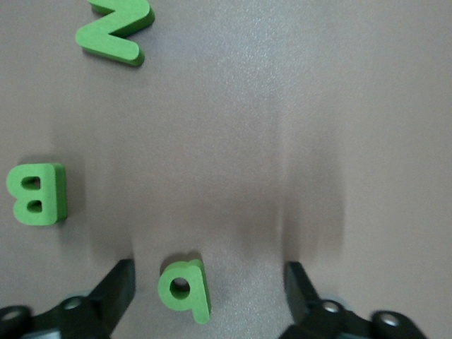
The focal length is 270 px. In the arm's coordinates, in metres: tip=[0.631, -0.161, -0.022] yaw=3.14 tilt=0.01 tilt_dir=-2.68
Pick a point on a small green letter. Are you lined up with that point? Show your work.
Small green letter: at (37, 185)
Spot straight below the gripper: (211, 276)
Offset right in the image ≈ -0.089 m
Offset up in the image ≈ 0.059 m
Image right, in the arm's axes = (cos(yaw), sin(yaw)) = (cos(3.14), sin(3.14)) = (-1.000, 0.002)
Image up, in the arm's axes = (-sin(yaw), cos(yaw)) = (-0.002, -1.000)
Move = offset right × image right + offset up × image up = -0.089 × (-1.000, 0.002) + 0.059 × (-0.002, -1.000) = (0.089, -0.059) m
New position = tip + move = (0.631, -0.161) + (0.089, -0.059) = (0.720, -0.220) m
Distance to move = √(0.089² + (-0.059)²) = 0.107 m
Lined up (within 0.02 m)? 0.107 ≥ 0.02, so no
